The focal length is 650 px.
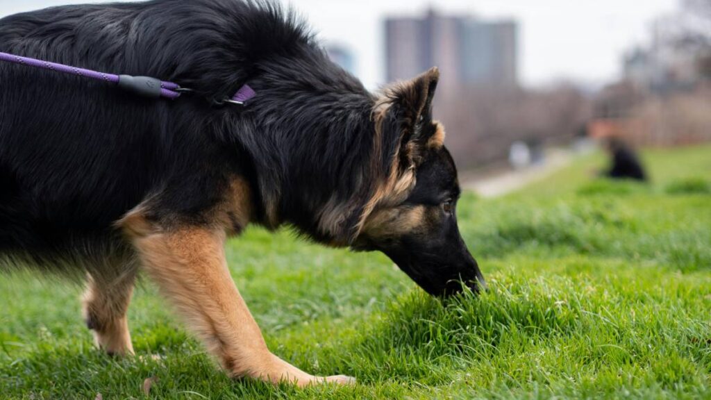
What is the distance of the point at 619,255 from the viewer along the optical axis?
18.6 feet

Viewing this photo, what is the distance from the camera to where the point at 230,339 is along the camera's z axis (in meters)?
3.07

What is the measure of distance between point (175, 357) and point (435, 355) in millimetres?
1450

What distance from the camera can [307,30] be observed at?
365 centimetres

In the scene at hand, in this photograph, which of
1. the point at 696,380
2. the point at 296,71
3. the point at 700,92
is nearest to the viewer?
the point at 696,380

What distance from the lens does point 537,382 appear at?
2.55 m

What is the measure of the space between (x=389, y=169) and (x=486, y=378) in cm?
113

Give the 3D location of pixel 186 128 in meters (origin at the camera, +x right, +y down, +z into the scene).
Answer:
(-0.79, -0.33, 3.05)

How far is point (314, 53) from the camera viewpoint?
11.8 ft

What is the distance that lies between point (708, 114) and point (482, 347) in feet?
115

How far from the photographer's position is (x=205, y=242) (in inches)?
120

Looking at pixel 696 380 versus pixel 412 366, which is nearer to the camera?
pixel 696 380

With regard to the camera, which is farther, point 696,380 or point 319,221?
point 319,221

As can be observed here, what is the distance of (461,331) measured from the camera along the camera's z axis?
328 cm

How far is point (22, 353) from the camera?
12.9 ft

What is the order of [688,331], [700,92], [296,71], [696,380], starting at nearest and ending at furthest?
[696,380] < [688,331] < [296,71] < [700,92]

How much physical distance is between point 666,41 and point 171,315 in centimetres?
4378

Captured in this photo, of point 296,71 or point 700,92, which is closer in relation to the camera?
point 296,71

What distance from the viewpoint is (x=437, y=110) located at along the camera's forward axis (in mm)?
30578

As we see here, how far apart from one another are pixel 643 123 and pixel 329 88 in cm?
3568

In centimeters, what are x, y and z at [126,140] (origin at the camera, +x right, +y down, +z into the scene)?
(-108, -28, 305)

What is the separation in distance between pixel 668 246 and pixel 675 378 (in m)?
3.26

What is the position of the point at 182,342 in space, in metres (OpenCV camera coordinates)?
(-1.07, 0.88, 4.02)
